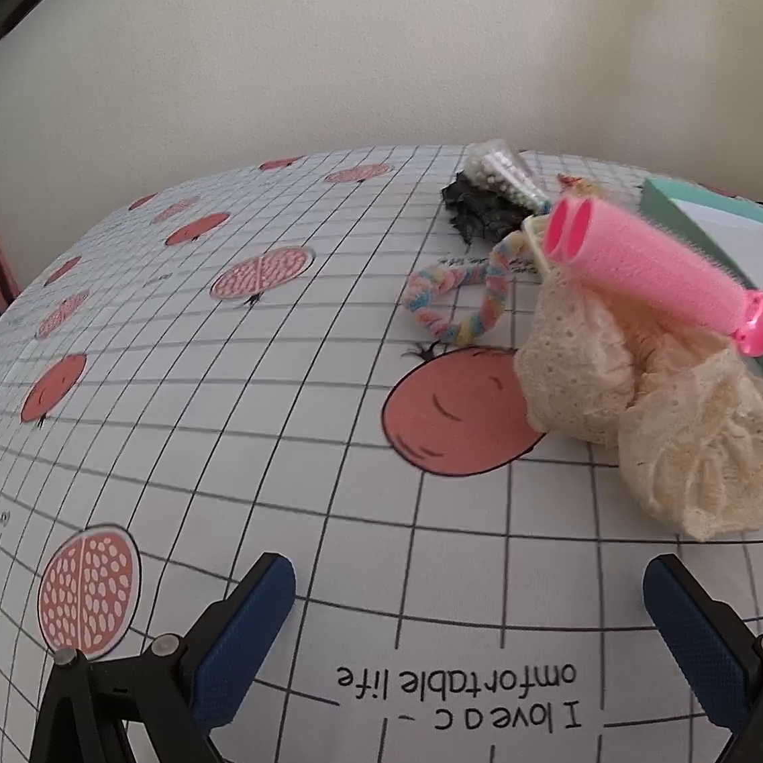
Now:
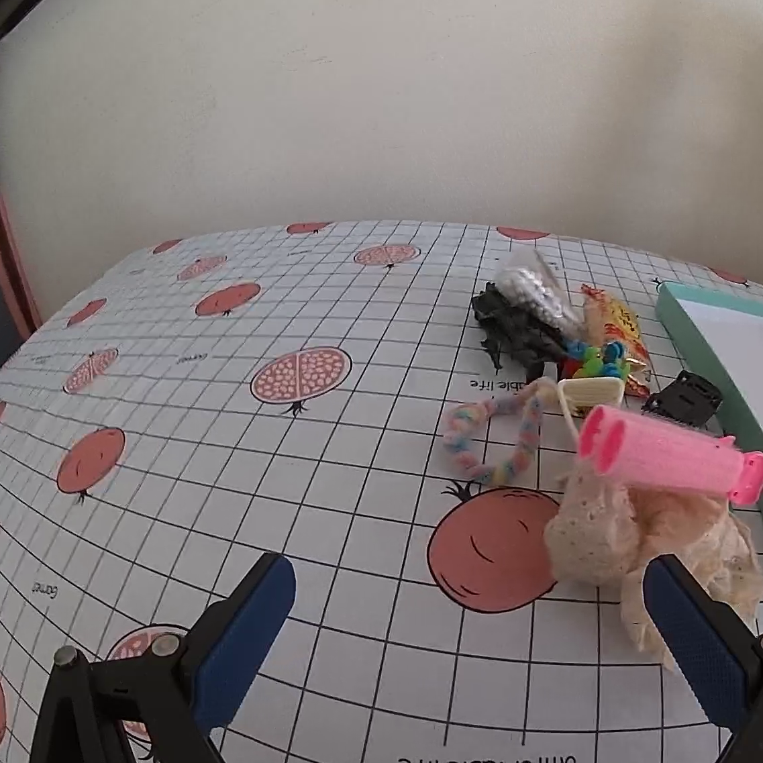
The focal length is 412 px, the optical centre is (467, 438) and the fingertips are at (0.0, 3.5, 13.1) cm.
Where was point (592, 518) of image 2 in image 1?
[571, 335]
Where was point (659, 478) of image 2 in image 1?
[644, 281]
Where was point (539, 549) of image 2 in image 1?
[516, 404]
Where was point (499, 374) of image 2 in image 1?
[470, 251]
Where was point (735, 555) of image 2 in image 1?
[751, 411]
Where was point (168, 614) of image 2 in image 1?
[104, 512]
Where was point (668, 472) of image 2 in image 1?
[654, 276]
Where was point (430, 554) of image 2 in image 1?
[385, 415]
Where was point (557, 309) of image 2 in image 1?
[530, 190]
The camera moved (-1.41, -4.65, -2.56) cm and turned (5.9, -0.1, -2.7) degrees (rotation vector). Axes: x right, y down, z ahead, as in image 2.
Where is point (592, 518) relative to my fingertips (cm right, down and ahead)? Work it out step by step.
Same point in image 1: (571, 335)
Lens distortion: small
Corrected for the turn = (571, 335) rotated by (-5.9, 0.1, 2.7) degrees = (573, 384)
Disparity in y = 384 - 518 = -134 px
Pixels from centre = 384 - 438 = -54 px
Depth = (focal length * move down - pixels from centre * move ahead) / disparity = (412 * (-4.65) - (-54) * (-2.56)) / (-134) = (-1915.8 - 138.24) / (-134) = -2054.04 / (-134) = 15.3 cm
Right of the camera ~ 4.9 cm
Down from the camera ~ 3.1 cm
Offset = (right, down, depth) - fingertips = (4.9, 3.1, 15.3) - (0.0, 3.5, 13.1) = (4.9, -0.4, 2.2) cm
Between the fingers? no
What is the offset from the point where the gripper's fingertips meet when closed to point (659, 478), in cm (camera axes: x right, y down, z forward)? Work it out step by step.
Same point in image 1: (644, 281)
Lens distortion: too large to triangulate
Depth ~ 13.7 cm
Right of the camera ~ 6.9 cm
Down from the camera ~ 1.4 cm
Offset = (right, down, depth) - fingertips = (6.9, 1.4, 13.7) - (0.0, 3.5, 13.1) = (6.9, -2.1, 0.6) cm
Between the fingers? no
